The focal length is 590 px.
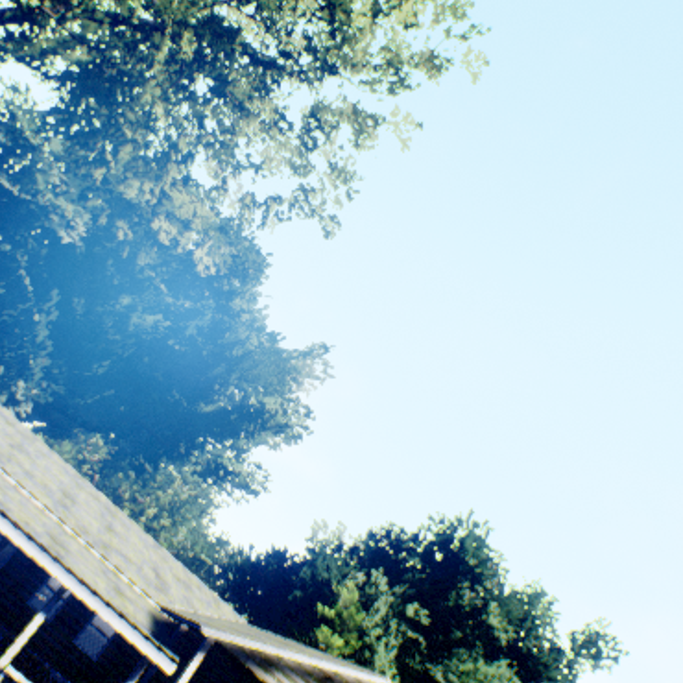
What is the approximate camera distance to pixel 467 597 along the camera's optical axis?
56.2 meters

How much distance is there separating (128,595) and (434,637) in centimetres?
4187

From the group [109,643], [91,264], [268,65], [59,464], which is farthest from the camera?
[91,264]

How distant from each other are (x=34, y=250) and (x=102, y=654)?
3122cm

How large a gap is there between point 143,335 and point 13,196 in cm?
1374

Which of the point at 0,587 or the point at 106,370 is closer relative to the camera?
the point at 0,587

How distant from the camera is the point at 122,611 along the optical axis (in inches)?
596

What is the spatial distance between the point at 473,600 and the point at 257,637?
40.2 metres

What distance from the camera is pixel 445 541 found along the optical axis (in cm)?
5756

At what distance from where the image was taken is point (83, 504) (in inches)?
838

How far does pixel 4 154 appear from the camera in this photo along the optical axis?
3793cm

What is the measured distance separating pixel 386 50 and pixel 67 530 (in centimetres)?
1725

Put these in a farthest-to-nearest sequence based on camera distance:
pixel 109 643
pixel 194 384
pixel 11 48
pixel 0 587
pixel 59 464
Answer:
pixel 194 384 → pixel 59 464 → pixel 109 643 → pixel 0 587 → pixel 11 48

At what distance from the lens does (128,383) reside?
160ft

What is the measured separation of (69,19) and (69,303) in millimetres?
37600

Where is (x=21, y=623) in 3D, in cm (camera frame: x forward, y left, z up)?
(1781, 1036, -909)

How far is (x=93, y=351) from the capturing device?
45800 millimetres

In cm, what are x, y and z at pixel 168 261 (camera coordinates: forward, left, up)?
(4568, 1403, 645)

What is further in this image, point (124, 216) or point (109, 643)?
point (124, 216)

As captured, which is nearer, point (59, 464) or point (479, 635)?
point (59, 464)

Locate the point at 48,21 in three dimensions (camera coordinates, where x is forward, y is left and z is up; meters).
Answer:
(11.92, 6.39, 6.98)

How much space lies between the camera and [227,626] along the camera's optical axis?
1847 cm

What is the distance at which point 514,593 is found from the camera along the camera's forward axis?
56.7 metres
